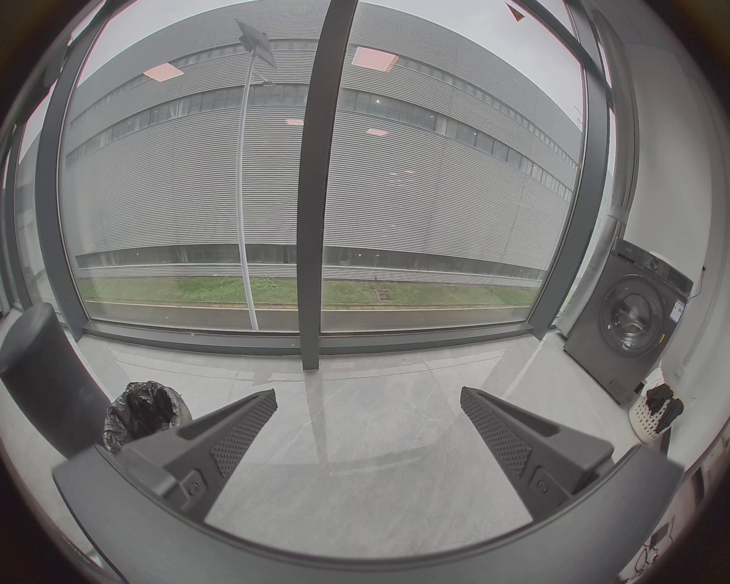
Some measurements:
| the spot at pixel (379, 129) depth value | 51.3cm |
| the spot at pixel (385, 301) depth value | 84.8cm |
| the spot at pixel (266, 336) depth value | 78.9cm |
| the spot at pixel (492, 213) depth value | 73.8cm |
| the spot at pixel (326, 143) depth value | 39.3cm |
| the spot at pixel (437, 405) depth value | 65.1cm |
